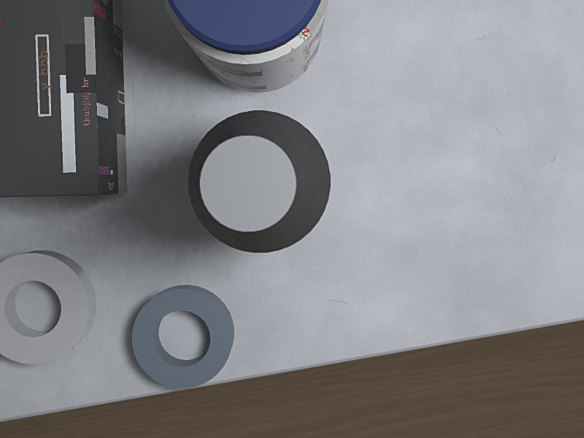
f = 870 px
Camera-to-pixel <73, 71> range? Answer: 16.7 inches
Please report the distance between the lens and pixel <98, 21>. Answer: 17.1 inches
What's the camera depth reading for pixel <114, 33>? Answer: 18.7 inches
